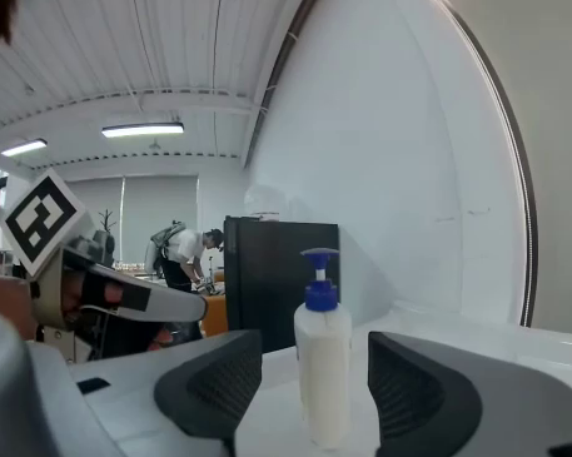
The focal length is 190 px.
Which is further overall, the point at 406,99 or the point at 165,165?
the point at 165,165

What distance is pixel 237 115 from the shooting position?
8.429ft

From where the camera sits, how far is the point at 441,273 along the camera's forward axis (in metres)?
0.299

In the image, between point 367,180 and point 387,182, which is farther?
point 367,180

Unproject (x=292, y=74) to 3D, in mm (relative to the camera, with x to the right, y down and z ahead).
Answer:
(8, -1249, 1308)

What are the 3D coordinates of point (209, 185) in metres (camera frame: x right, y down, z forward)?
(-1.519, -0.836, 3.672)

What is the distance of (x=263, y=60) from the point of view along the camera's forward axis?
1671 mm

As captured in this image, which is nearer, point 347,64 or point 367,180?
point 367,180

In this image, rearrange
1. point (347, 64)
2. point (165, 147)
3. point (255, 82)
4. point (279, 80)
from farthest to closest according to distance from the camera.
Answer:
1. point (165, 147)
2. point (255, 82)
3. point (279, 80)
4. point (347, 64)

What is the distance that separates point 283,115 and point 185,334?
164.0 cm

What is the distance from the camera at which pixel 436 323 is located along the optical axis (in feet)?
0.898

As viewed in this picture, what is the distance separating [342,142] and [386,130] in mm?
227

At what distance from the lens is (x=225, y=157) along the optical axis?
12.368ft

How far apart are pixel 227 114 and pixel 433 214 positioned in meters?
2.991

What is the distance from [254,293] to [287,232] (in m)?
0.217

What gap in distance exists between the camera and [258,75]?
1.882m

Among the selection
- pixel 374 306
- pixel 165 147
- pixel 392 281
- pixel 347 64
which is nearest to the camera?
pixel 392 281

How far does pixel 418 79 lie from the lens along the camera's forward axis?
32.0 cm

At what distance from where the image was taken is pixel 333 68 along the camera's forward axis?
0.703 meters

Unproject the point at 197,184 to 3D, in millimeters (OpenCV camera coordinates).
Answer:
(-1792, -872, 3683)

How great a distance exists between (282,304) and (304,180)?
659 millimetres

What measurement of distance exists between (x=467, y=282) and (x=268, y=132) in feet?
7.228

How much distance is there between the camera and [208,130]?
2906 mm
